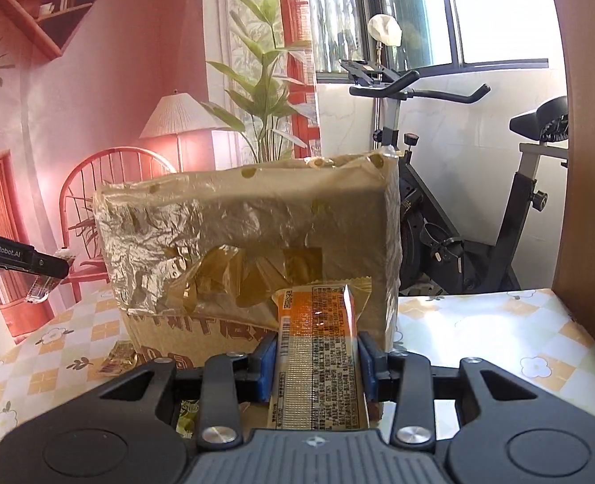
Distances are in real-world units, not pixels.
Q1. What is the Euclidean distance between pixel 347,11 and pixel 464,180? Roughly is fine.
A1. 118 centimetres

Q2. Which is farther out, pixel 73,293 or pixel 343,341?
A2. pixel 73,293

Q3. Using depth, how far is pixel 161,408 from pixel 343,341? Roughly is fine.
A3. 7 centimetres

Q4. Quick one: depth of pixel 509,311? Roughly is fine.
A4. 40 centimetres

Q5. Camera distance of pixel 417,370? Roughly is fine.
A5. 8 centimetres

